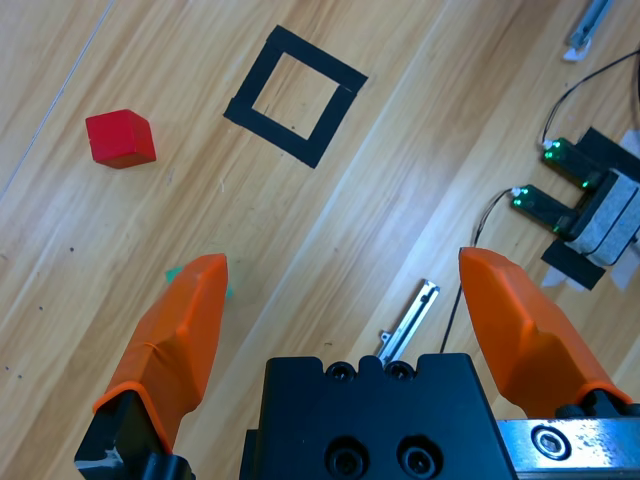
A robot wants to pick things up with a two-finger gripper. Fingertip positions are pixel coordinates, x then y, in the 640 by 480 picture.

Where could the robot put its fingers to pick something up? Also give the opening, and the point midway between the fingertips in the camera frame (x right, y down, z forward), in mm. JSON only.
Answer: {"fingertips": [[97, 177], [166, 119]], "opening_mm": 87, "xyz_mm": [-178, -90, 372]}

